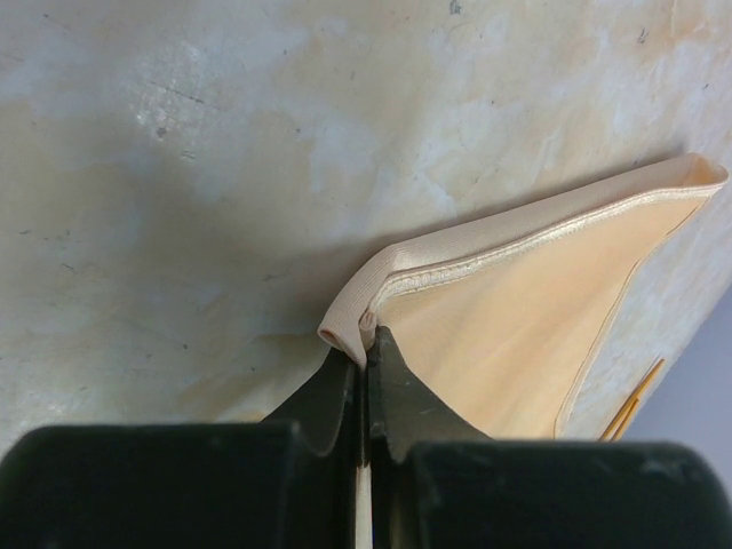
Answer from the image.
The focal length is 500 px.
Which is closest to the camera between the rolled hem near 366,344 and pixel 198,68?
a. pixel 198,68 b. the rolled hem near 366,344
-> a.
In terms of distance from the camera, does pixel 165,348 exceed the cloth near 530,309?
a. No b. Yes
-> a.
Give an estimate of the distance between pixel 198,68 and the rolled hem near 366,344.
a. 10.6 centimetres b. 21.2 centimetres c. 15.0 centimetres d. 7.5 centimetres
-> d.
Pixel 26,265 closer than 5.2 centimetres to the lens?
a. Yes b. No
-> b.
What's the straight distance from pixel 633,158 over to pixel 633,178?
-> 1.3 centimetres.
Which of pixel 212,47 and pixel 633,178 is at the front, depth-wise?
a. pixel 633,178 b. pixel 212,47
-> b.
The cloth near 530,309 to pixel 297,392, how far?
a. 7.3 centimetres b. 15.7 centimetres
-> b.
